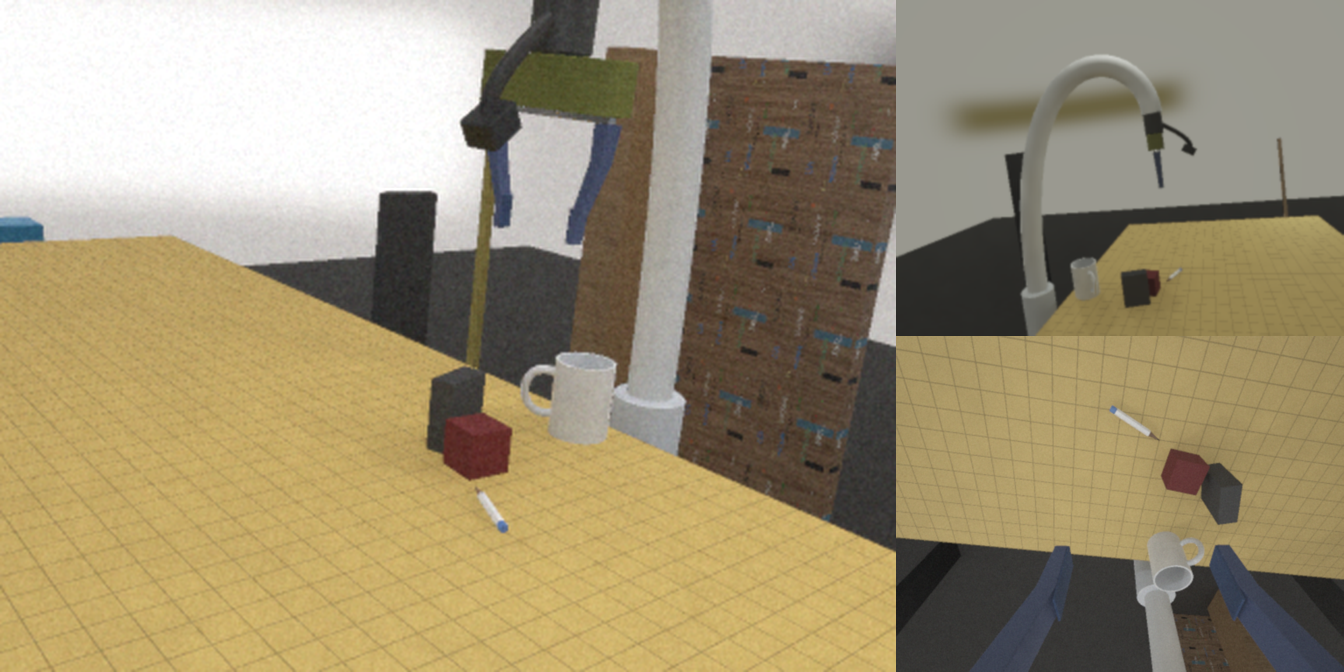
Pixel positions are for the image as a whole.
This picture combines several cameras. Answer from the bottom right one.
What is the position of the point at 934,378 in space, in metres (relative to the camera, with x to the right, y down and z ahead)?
(-0.247, -0.167, 0.298)

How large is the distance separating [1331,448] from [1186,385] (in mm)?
263

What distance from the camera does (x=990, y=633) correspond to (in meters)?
2.182

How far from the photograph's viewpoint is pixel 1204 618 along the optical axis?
2054 millimetres

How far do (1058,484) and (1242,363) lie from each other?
319 mm

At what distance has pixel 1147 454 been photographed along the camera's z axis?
35.8 centimetres

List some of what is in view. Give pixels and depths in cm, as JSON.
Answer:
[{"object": "cube", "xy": [1184, 472], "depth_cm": 32.2}, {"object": "box", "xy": [1222, 494], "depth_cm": 30.7}, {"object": "pencil", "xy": [1132, 422], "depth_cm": 32.3}, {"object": "mug", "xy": [1171, 555], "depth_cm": 38.7}]

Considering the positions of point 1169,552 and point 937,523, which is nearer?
point 1169,552

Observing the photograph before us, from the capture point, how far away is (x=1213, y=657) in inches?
69.79

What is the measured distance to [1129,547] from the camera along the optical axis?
1.522 feet

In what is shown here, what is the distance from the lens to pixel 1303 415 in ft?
1.085

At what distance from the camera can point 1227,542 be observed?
46.1 cm

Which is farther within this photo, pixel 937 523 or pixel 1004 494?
pixel 937 523

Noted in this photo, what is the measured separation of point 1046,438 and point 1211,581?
185.7 centimetres

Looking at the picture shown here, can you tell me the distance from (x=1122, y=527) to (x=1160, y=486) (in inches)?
4.35

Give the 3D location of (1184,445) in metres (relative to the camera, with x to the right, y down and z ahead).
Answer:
(0.101, -0.092, 0.352)

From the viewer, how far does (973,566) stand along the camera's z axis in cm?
168.5

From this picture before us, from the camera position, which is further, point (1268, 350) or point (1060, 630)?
point (1060, 630)
